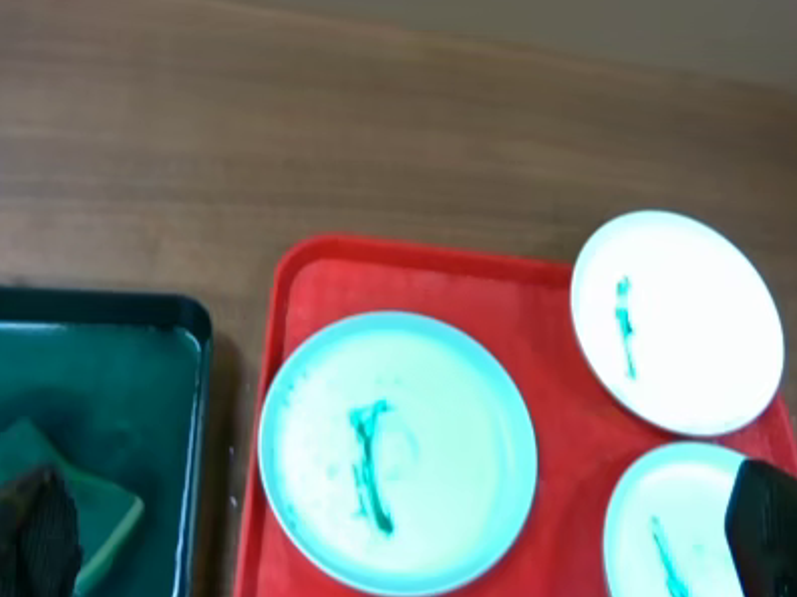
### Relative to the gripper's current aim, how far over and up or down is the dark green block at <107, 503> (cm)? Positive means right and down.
(-16.7, +20.9)

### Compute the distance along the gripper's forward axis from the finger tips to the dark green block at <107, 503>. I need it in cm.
19.8

